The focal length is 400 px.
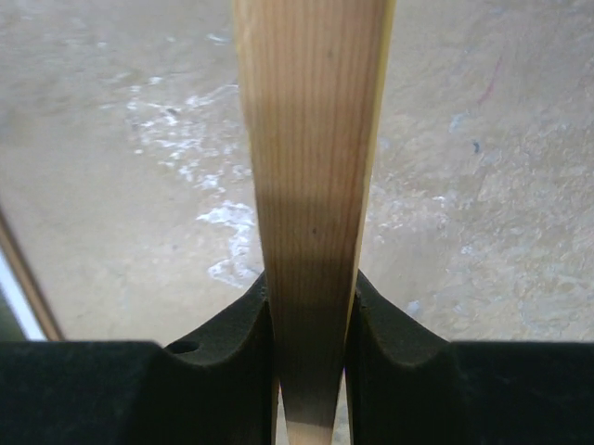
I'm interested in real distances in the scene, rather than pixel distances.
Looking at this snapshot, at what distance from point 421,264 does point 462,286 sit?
3.0 cm

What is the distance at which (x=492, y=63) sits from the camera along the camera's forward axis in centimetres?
18.9

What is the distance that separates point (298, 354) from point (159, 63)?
0.170 metres

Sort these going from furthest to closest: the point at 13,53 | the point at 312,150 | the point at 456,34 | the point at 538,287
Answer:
the point at 538,287, the point at 13,53, the point at 456,34, the point at 312,150

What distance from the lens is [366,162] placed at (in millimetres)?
66

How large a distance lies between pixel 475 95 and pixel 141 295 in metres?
0.230

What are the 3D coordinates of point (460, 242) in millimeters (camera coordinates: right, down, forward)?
(95, 12, 228)

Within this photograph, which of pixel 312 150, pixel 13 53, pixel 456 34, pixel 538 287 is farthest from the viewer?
pixel 538 287

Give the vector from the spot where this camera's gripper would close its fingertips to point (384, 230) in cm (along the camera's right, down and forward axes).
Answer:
(4.4, -1.3, 8.0)

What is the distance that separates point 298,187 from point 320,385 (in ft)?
0.212

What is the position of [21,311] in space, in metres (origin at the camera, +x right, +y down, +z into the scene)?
(-0.185, 0.060, 0.277)

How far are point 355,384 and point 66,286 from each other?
24.1 cm

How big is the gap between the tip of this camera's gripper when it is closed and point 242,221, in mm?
97

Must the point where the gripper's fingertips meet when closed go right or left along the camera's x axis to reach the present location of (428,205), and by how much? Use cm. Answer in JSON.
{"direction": "right", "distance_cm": 6.7}

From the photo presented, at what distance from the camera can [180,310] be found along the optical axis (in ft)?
0.880

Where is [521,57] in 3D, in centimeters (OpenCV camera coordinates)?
(10.7, -7.9, 18.7)

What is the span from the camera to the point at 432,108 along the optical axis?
7.89 inches

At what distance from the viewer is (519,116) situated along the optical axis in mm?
197

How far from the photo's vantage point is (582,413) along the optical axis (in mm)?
29

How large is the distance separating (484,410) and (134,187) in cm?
23.4

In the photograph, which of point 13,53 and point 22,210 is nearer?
point 13,53

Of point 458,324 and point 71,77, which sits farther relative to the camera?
point 458,324

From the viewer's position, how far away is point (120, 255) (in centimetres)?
25.5

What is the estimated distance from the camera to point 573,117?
194mm

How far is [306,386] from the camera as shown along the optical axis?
0.109 metres

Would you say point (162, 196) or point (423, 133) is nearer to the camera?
point (423, 133)

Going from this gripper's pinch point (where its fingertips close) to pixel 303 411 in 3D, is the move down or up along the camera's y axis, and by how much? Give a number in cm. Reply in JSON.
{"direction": "down", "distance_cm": 3.8}
